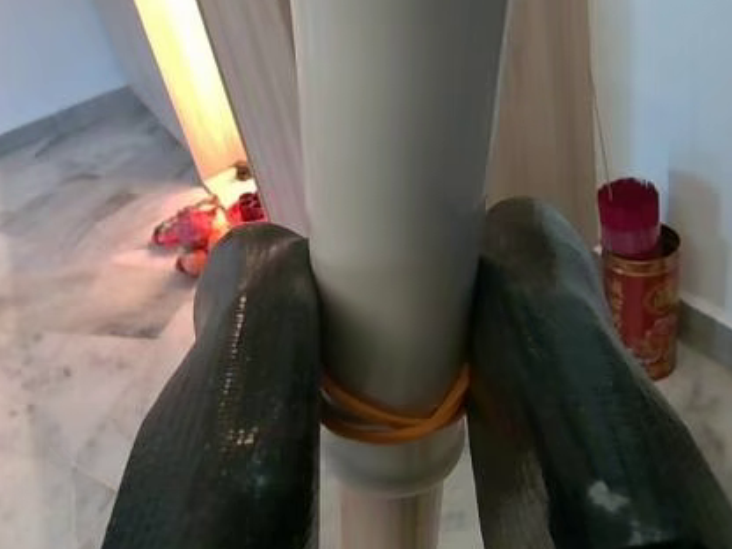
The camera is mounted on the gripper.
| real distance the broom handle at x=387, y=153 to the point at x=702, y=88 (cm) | 97 |
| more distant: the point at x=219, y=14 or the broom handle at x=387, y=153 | point at x=219, y=14 |
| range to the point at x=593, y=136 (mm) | 1115 |
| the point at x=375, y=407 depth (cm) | 9 |
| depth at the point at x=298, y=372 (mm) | 71 |
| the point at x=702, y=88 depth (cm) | 91 |
